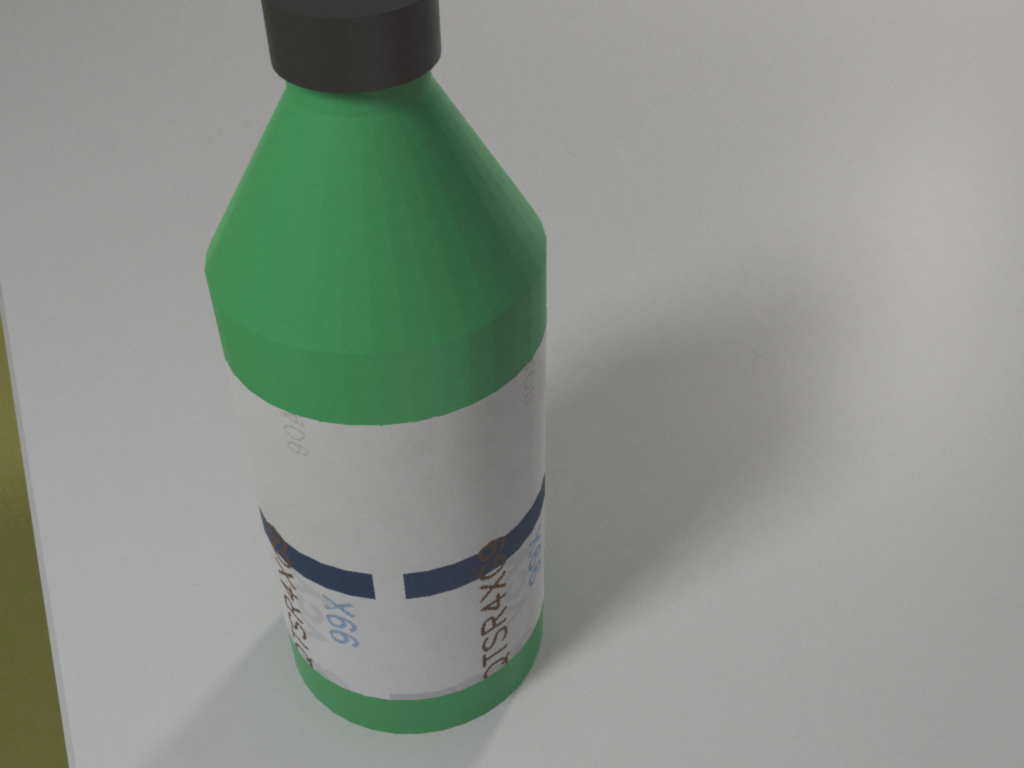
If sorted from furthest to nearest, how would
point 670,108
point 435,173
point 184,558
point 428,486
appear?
1. point 670,108
2. point 184,558
3. point 428,486
4. point 435,173

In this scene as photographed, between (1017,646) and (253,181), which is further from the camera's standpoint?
(1017,646)

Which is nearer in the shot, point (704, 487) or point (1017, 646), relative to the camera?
point (1017, 646)

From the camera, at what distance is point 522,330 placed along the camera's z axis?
0.22 metres

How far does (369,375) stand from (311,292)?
0.02 metres

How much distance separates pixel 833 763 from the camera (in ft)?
0.91

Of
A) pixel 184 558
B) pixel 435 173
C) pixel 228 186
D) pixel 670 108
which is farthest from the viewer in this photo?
pixel 670 108

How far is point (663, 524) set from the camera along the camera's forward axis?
0.34 metres

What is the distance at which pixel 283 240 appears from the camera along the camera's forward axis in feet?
0.66

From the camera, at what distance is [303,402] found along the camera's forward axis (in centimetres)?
21.3

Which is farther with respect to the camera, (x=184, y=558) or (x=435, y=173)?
(x=184, y=558)

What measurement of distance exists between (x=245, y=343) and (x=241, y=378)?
13 millimetres

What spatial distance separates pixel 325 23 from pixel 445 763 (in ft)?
0.58

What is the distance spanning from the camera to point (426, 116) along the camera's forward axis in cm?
20.1

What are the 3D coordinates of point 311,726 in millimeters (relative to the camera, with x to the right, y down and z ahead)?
(-50, 86, 286)

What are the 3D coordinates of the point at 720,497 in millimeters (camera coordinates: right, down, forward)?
(63, 34, 343)

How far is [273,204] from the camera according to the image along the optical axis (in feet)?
0.67

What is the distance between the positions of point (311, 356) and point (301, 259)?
17 millimetres

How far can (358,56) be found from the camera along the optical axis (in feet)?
0.61

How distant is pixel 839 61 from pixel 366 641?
1.375 feet

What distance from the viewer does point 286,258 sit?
0.20 m

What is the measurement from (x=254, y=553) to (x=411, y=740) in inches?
3.07

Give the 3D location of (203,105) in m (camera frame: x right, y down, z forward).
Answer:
(-0.145, -0.131, 0.534)
